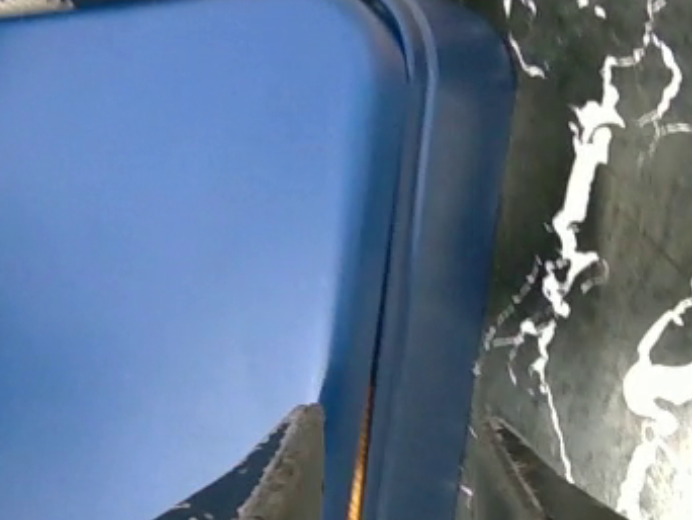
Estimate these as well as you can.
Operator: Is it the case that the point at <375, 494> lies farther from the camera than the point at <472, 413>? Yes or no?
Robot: No
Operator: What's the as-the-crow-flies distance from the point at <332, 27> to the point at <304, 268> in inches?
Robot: 1.9 inches
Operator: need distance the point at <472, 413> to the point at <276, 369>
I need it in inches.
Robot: 3.3 inches
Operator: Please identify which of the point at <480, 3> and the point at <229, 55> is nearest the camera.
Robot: The point at <229, 55>
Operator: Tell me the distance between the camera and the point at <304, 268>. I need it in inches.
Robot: 6.6 inches
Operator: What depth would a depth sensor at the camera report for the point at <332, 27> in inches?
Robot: 6.5 inches
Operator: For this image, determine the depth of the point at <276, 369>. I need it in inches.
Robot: 6.7 inches
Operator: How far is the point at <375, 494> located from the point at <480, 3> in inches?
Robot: 5.1 inches
